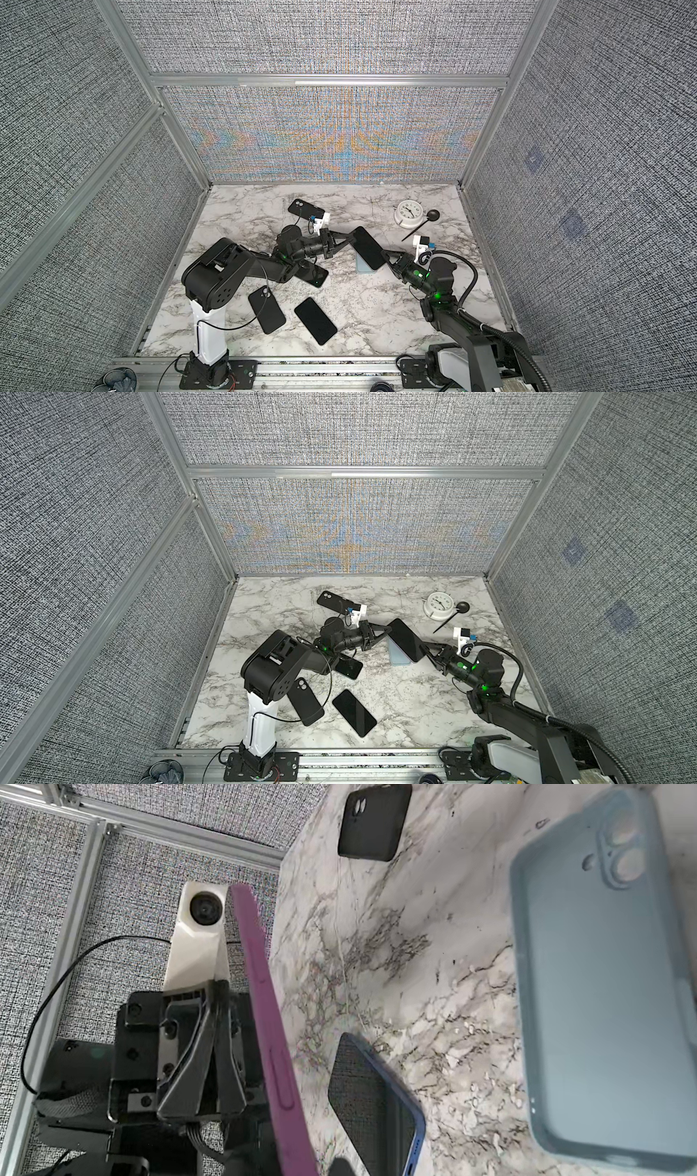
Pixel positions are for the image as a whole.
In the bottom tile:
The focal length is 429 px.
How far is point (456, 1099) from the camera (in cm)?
26.9
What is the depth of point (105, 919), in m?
0.863
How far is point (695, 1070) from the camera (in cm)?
14.8
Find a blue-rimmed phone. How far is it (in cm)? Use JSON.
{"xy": [376, 1120], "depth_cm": 33.9}
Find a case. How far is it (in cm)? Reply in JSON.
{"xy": [614, 1020], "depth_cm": 18.4}
